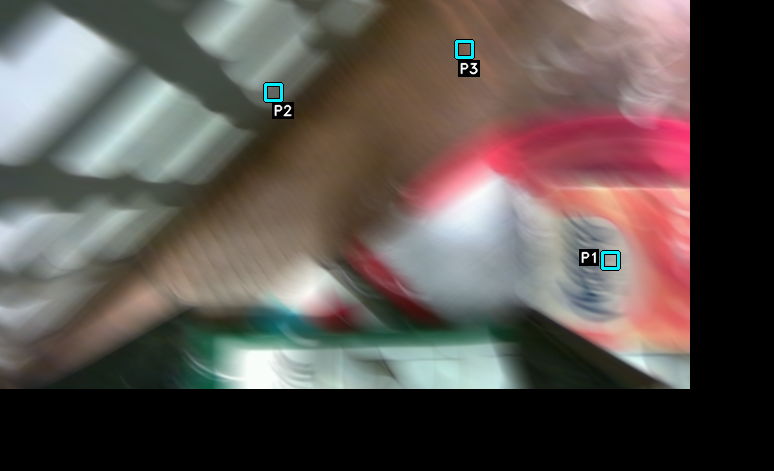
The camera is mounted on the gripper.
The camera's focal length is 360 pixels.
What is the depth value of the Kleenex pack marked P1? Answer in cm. 11.3 centimetres
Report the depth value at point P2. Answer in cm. 12.5 centimetres
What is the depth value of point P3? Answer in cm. 17.0 centimetres
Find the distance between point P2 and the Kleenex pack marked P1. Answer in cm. 12.5 centimetres
